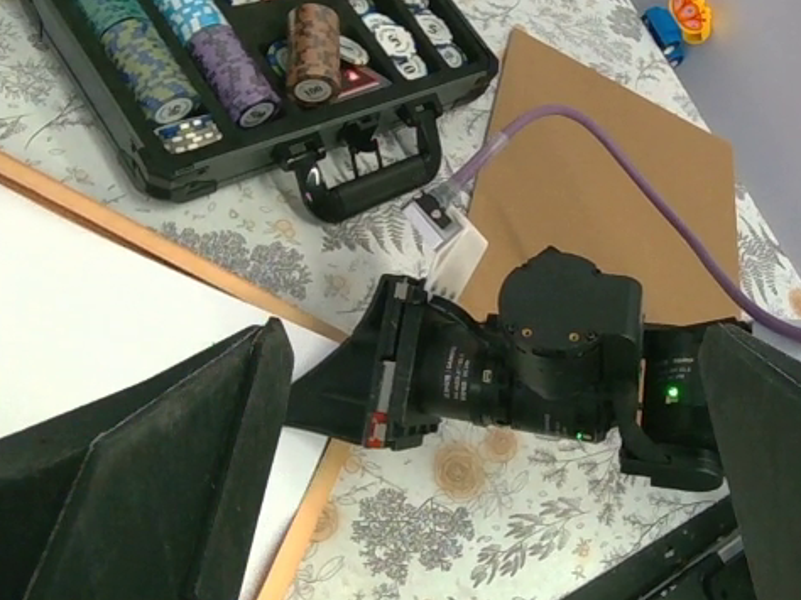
Sideways distance, fingertips to the glossy black case handle? Reply in plain English.
Answer:
For the glossy black case handle: 124 mm to the left.
Advance the TCP 390 mm along its approach direction: would it remain short of the glossy black case handle?
Answer:
no
